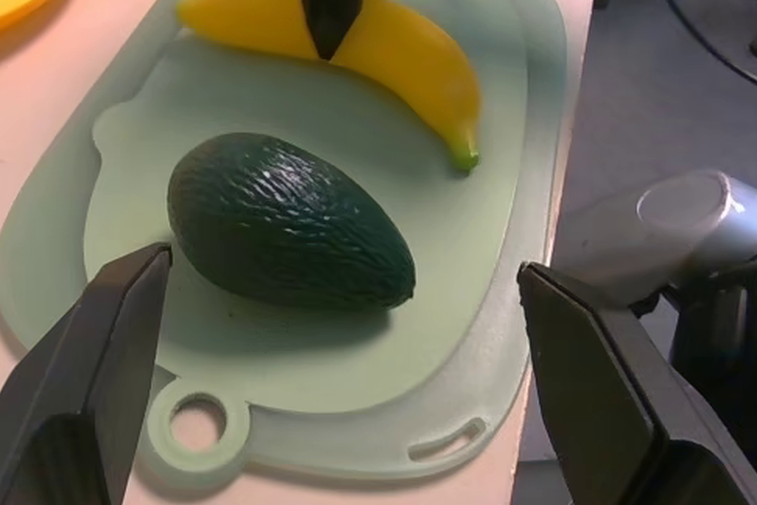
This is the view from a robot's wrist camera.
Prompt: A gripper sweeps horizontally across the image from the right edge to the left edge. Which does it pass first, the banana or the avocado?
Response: the banana

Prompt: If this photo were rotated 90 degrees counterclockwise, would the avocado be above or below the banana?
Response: below

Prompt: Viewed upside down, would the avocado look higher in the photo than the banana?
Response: yes

